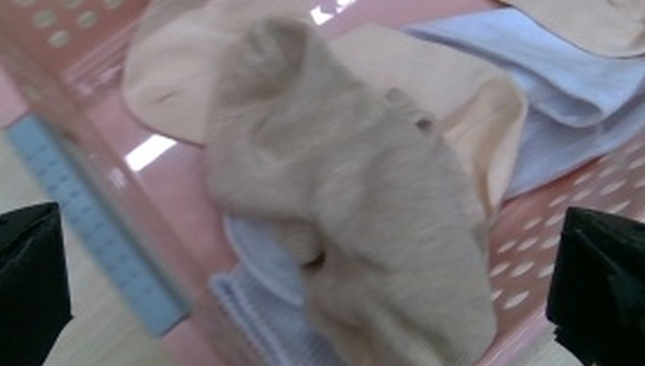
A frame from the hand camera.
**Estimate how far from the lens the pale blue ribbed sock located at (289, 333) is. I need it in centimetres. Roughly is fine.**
Roughly 19 centimeters.

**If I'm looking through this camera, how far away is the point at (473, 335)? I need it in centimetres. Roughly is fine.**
Maybe 14 centimeters.

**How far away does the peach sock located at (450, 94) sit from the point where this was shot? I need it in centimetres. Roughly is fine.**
Approximately 22 centimeters.

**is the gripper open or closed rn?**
Open

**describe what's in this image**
A wrist view looking down into a pink perforated basket holding beige, peach and pale blue socks, with a dark gripper finger at each side.

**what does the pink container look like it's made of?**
Plastic

